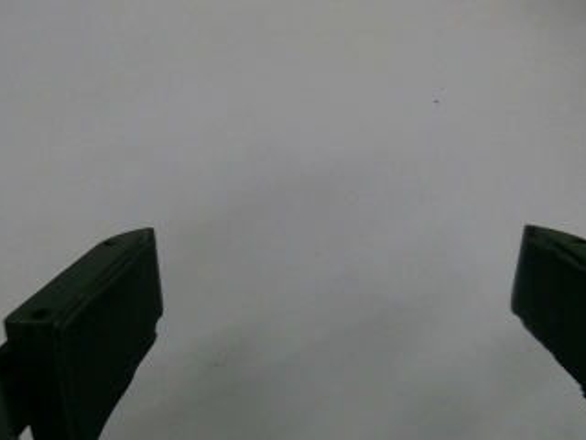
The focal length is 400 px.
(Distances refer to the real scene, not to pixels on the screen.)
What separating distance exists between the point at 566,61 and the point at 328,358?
203mm

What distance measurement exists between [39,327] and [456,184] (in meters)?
0.149

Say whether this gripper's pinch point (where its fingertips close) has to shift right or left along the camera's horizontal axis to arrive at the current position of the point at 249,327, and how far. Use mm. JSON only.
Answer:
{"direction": "left", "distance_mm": 23}

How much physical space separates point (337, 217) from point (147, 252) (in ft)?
0.278

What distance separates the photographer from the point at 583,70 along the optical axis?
0.666ft

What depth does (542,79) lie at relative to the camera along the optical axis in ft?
0.653

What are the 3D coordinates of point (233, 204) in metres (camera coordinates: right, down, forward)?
(-0.024, -0.006, 0.157)

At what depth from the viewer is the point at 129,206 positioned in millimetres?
158

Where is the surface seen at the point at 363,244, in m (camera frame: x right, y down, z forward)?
(0.026, 0.009, 0.145)

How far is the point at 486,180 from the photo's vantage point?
161 millimetres

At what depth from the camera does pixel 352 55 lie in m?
0.215

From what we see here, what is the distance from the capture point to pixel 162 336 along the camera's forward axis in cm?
12.7

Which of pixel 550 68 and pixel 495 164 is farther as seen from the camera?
pixel 550 68

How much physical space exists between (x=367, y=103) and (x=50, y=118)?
6.02 inches

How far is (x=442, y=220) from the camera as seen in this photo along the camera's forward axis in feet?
0.492

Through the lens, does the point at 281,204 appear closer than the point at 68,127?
Yes

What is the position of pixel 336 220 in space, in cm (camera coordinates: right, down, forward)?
(1.6, 0.0, 15.1)

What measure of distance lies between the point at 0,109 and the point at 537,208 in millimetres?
248

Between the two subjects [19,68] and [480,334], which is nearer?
[480,334]

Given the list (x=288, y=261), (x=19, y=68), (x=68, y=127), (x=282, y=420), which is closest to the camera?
(x=282, y=420)

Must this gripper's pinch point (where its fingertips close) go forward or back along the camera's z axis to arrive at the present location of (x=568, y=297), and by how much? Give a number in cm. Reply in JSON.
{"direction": "back", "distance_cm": 3.9}

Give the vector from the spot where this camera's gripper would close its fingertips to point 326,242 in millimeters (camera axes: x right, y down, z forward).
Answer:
(3, 1, 32)

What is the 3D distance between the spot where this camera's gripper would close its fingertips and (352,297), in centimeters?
2.8

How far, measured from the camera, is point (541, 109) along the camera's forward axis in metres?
0.186

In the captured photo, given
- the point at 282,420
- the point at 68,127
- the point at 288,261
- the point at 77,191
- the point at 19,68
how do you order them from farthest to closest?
the point at 19,68 → the point at 68,127 → the point at 77,191 → the point at 288,261 → the point at 282,420

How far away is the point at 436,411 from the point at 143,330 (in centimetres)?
8.4

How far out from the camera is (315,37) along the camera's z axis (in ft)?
0.744
